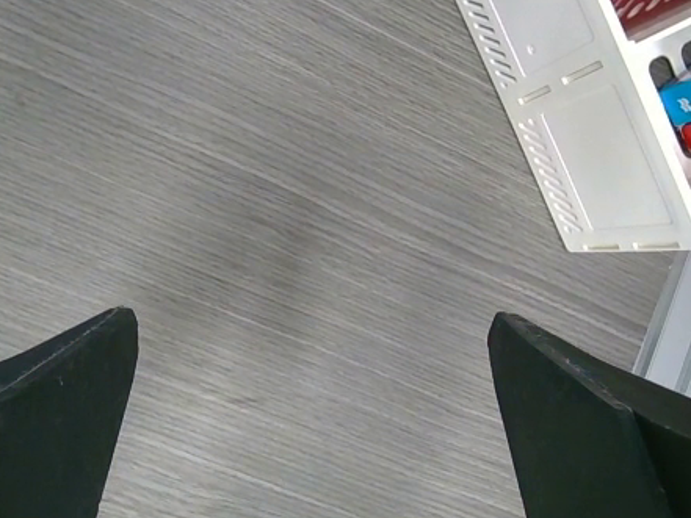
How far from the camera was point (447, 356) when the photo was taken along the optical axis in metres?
0.311

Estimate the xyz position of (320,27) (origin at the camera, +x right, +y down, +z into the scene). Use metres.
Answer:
(-0.012, -0.112, 0.294)

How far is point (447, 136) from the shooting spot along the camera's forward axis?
12.23 inches

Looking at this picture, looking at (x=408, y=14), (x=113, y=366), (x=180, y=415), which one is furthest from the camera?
(x=408, y=14)

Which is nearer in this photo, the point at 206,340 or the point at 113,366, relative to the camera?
the point at 113,366

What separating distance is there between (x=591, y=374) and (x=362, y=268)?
0.200 meters

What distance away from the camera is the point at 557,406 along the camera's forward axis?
0.363 feet

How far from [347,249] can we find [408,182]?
0.150 feet

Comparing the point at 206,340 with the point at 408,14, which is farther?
the point at 408,14

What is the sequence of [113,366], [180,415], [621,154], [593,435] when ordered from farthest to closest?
[180,415] → [621,154] → [113,366] → [593,435]

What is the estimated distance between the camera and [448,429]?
0.311m

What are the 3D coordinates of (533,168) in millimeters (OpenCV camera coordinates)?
(96, -47, 319)

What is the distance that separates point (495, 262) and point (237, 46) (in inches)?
6.55

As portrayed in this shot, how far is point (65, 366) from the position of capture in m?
0.107

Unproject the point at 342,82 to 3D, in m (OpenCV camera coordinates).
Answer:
(-0.002, -0.086, 0.297)

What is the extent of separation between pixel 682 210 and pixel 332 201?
0.148 m

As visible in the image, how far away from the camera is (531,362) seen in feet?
0.405

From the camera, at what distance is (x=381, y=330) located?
0.302 metres

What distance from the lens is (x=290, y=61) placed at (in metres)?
0.291

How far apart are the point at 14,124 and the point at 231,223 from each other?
103mm

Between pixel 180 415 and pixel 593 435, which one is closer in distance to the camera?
pixel 593 435

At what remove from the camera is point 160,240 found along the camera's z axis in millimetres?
276

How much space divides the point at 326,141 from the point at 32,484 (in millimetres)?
224
